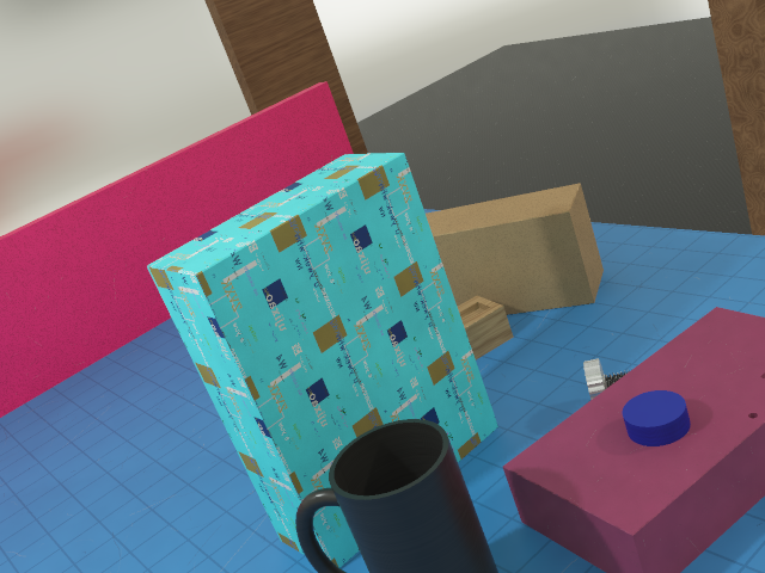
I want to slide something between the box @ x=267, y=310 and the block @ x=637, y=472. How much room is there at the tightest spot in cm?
8.2 cm

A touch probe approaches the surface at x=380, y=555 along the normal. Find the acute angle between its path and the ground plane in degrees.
0°

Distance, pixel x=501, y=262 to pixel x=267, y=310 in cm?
31.9 cm

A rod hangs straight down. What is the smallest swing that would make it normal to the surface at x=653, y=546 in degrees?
90°

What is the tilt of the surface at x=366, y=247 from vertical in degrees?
0°

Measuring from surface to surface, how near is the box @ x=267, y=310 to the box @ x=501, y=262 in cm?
14.3 cm

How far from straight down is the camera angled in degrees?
68°

